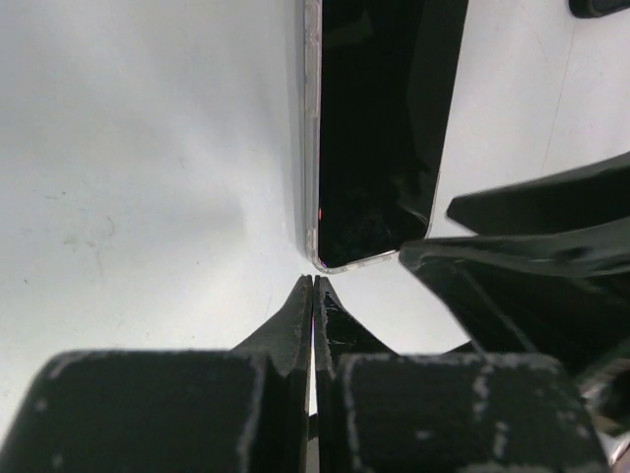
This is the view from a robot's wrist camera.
The distance between the lens and point x=150, y=210 is 5.9 in.
Measured point to point, point x=199, y=85 and point x=418, y=232 are 5.4 in apart.
Between point x=199, y=85 and point x=371, y=237, the lens is nearest to point x=199, y=85.
Of point x=418, y=232 and point x=305, y=229, the one in front from the camera's view is point x=305, y=229.
From where the picture was taken, point x=242, y=157 is about 6.2 in away.
The distance separating point x=354, y=164 and point x=371, y=237 is roughly 1.7 in.
The actual distance between point x=305, y=229 and point x=242, y=157 is close to 1.9 in.
As far as I can tell, point x=354, y=164 is 7.0 in from the camera.
